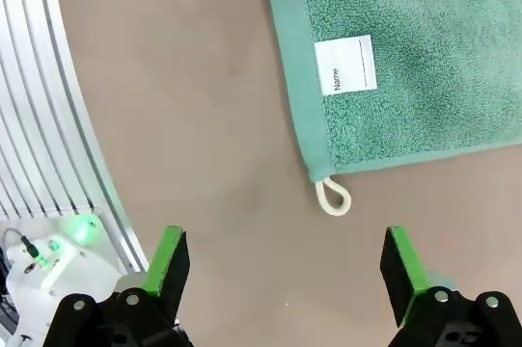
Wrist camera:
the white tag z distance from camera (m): 0.19
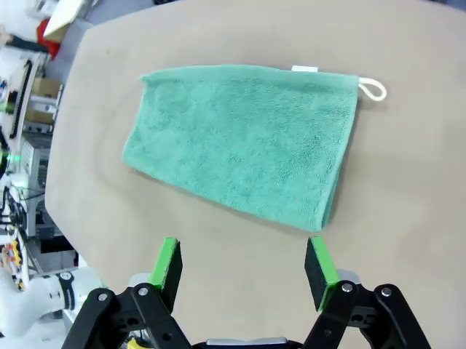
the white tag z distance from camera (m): 0.29
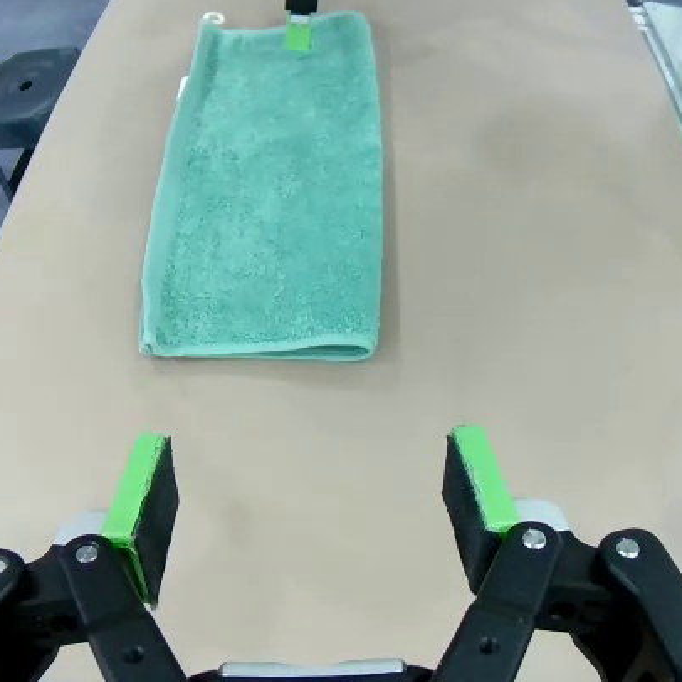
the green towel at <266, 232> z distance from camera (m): 0.44
